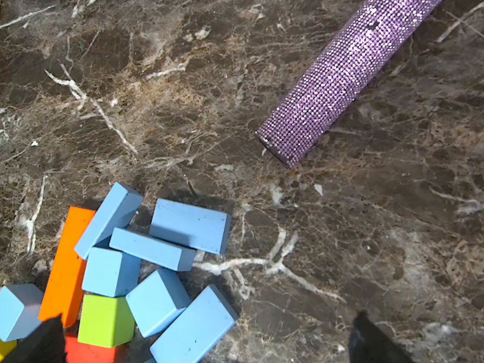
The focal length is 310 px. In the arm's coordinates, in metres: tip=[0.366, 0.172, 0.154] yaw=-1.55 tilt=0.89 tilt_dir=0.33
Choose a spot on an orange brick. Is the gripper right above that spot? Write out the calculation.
Orange brick: pixel (64, 292)
Going straight down, the gripper lands at: (275, 303)
Error right in the image ≈ -0.170 m
Error up in the image ≈ 0.004 m
Image right, in the arm's axes = (cos(yaw), sin(yaw)) = (cos(-1.55), sin(-1.55)) = (0.021, -1.000)
Image up, in the arm's axes = (-sin(yaw), cos(yaw)) = (1.000, 0.021)
Move = error right × image right + error up × image up = -0.170 × (0.021, -1.000) + 0.004 × (1.000, 0.021) = (0.000, 0.170) m
New position = tip + move = (0.366, 0.172) + (0.000, 0.170) = (0.366, 0.342) m
Distance to move = √(0.000² + 0.170²) = 0.170 m
Lined up (within 0.02 m)? 0.170 ≥ 0.02, so no
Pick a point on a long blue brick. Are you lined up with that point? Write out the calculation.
Long blue brick: pixel (169, 255)
Going straight down, the gripper lands at: (275, 303)
Error right in the image ≈ -0.068 m
Error up in the image ≈ 0.029 m
Image right, in the arm's axes = (cos(yaw), sin(yaw)) = (cos(-1.55), sin(-1.55)) = (0.021, -1.000)
Image up, in the arm's axes = (-sin(yaw), cos(yaw)) = (1.000, 0.021)
Move = error right × image right + error up × image up = -0.068 × (0.021, -1.000) + 0.029 × (1.000, 0.021) = (0.028, 0.069) m
New position = tip + move = (0.366, 0.172) + (0.028, 0.069) = (0.394, 0.241) m
Distance to move = √(0.028² + 0.069²) = 0.074 m
Lined up (within 0.02 m)? 0.074 ≥ 0.02, so no
